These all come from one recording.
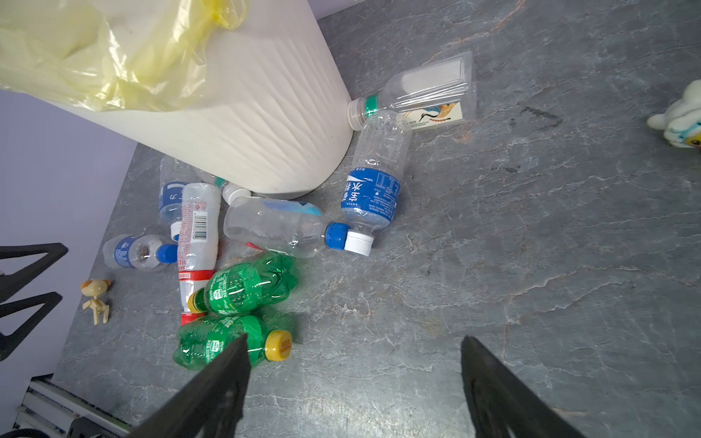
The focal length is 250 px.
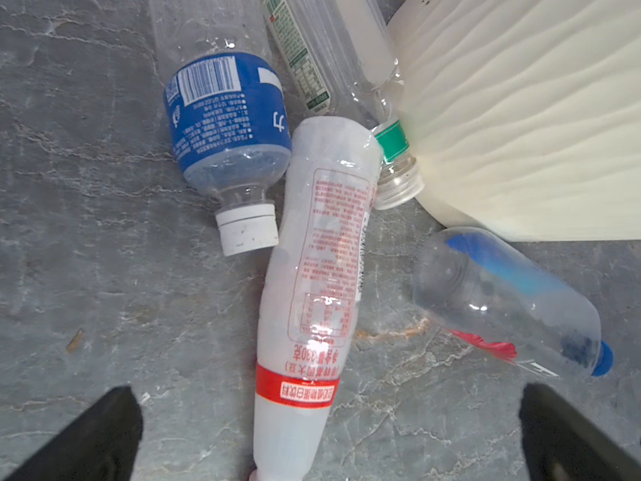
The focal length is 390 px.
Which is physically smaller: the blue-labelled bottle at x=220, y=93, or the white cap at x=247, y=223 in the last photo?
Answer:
the white cap
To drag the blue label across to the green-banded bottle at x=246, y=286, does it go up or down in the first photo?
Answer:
down
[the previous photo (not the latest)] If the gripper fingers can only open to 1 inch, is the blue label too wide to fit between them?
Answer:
yes
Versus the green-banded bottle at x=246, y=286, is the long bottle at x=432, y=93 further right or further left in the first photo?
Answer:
right
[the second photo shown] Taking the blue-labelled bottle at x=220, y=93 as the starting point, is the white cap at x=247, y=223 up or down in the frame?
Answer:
down
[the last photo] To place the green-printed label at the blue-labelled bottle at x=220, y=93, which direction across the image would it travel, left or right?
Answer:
left
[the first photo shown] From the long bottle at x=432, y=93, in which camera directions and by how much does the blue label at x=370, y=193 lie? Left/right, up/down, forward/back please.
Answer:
left by 2.7 inches / down by 4.2 inches / back by 0.4 inches
